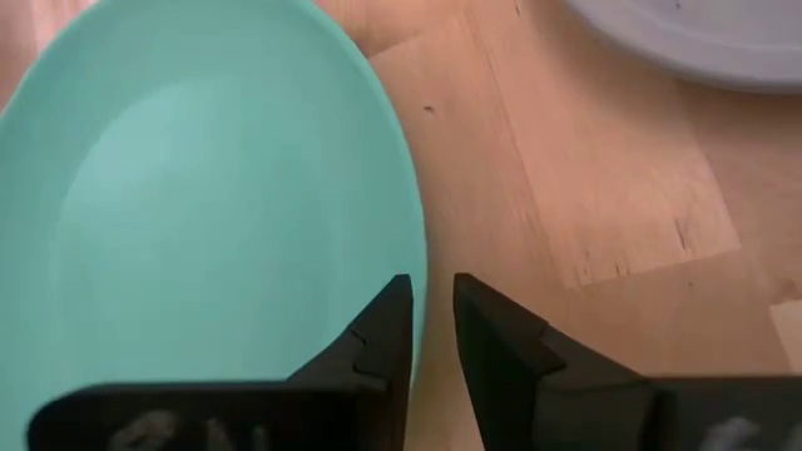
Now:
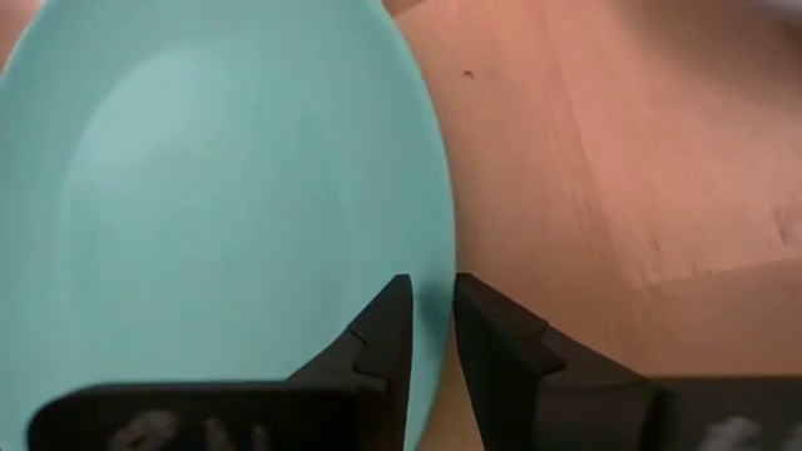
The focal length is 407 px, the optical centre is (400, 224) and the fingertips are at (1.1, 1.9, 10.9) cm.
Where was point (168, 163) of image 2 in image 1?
[161, 188]
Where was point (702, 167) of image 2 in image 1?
[619, 187]
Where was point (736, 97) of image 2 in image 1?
[643, 130]
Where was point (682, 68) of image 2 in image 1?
[601, 105]
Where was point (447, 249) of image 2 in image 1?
[420, 258]
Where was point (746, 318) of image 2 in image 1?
[659, 311]
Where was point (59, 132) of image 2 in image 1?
[56, 160]
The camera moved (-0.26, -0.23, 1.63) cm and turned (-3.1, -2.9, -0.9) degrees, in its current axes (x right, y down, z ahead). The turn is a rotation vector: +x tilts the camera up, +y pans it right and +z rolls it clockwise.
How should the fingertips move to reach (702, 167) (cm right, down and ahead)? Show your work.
Same point in image 1: (619, 187)
Lens distortion: small
Without the rotation = (619, 187) rotated by (3.1, 2.9, 0.9) degrees = (649, 167)
Shift in x = 649 - 702 = -53 px
Pixels from centre = 649 - 400 = 249 px
Depth = (focal length * move right - pixels from centre * move ahead) / shift = (407 * (-0.26) - 249 * 1.63) / (-53) = (-105.82 - 405.87) / (-53) = -511.69 / (-53) = 9.7 cm
Right of the camera = (x - centre x) * depth / focal length = (702 - 400) * 9.7 / 407 = 7.2 cm
Down from the camera = (y - centre y) * depth / focal length = (167 - 224) * 9.7 / 407 = -1.4 cm
Offset = (right, down, depth) - fingertips = (7.2, -1.4, 9.7) - (1.1, 1.9, 10.9) = (6.1, -3.3, -1.2) cm
Would the fingertips close on that exact spot? no
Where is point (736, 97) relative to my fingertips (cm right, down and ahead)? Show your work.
Same point in image 1: (643, 130)
Lens distortion: small
Without the rotation = (643, 130) rotated by (3.1, 2.9, 0.9) degrees = (677, 107)
Shift in x = 677 - 736 = -59 px
Pixels from centre = 677 - 400 = 277 px
Depth = (focal length * move right - pixels from centre * move ahead) / shift = (407 * (-0.26) - 277 * 1.63) / (-59) = (-105.82 - 451.51) / (-59) = -557.33 / (-59) = 9.4 cm
Right of the camera = (x - centre x) * depth / focal length = (736 - 400) * 9.4 / 407 = 7.8 cm
Down from the camera = (y - centre y) * depth / focal length = (97 - 224) * 9.4 / 407 = -2.9 cm
Offset = (right, down, depth) - fingertips = (7.8, -2.9, 9.4) - (1.1, 1.9, 10.9) = (6.7, -4.8, -1.5) cm
Would the fingertips close on that exact spot? no
